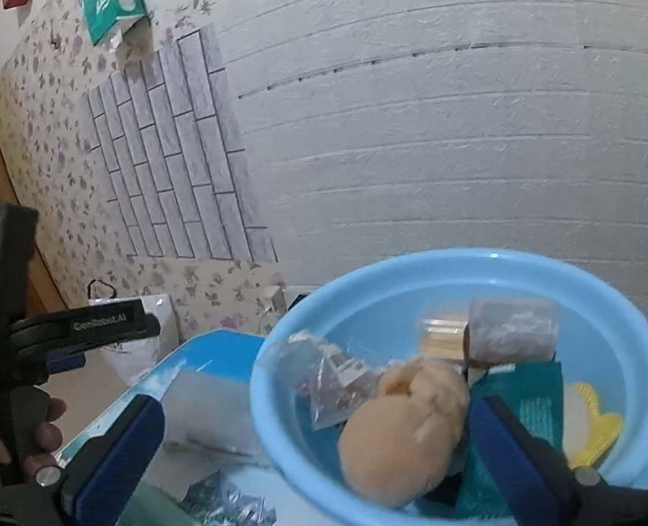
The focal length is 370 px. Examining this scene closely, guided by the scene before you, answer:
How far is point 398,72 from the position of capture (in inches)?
22.70

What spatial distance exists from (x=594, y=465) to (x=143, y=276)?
1.322m

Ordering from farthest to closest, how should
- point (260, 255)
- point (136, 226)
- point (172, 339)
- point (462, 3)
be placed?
point (172, 339) > point (136, 226) > point (260, 255) > point (462, 3)

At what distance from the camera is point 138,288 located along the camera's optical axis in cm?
125.6

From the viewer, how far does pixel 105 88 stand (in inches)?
34.00

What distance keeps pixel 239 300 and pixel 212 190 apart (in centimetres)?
33.1

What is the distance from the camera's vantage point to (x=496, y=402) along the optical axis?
0.314 ft

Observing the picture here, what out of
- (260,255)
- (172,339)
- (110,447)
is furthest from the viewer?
(172,339)

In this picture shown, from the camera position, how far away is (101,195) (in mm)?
1097

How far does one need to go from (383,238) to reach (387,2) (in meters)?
0.462

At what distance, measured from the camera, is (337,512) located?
11.8cm

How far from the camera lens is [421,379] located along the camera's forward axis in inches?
5.83

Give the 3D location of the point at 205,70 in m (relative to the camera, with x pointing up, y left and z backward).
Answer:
(0.438, 0.262, -0.722)

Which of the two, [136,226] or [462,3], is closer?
[462,3]

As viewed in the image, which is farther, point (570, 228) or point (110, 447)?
point (570, 228)

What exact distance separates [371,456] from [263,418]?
2.89 inches

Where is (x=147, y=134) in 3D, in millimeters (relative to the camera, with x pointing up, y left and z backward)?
(355, 472, -880)

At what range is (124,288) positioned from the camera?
1.303m

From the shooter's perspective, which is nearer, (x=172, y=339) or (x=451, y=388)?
(x=451, y=388)

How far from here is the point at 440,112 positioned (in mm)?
581

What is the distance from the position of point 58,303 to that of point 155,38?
5.474 feet

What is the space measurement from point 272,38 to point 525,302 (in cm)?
68.0

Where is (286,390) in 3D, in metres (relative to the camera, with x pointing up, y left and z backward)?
(-0.073, 0.022, -0.204)
